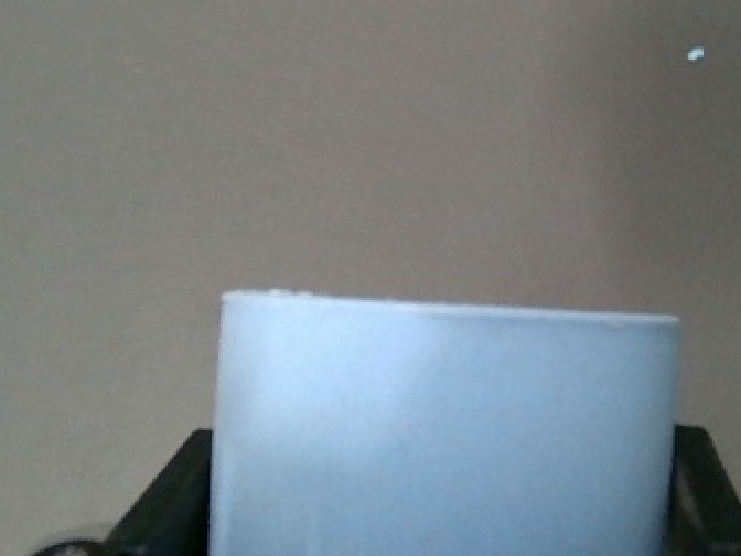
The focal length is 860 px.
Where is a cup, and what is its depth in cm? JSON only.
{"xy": [442, 475], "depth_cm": 11.2}
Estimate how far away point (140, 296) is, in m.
0.365
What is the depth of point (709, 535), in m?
0.118
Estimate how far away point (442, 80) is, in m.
0.364
